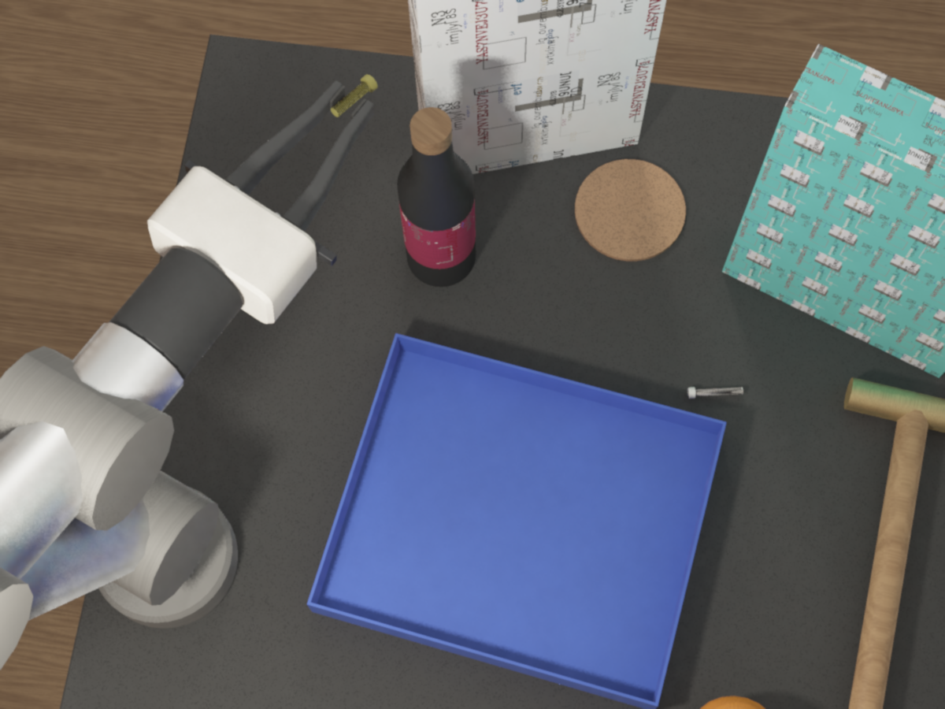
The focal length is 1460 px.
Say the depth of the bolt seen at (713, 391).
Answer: Around 1.21 m
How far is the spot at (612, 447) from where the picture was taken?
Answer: Around 1.20 m
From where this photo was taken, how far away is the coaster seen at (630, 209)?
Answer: Around 1.27 m
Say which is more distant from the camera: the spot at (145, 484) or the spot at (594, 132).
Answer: The spot at (594, 132)
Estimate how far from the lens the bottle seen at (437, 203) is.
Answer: Around 1.11 m
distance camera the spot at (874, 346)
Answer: Around 1.23 m
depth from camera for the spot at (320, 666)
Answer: Around 1.15 m
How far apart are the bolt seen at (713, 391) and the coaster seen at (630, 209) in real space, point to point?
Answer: Around 0.18 m
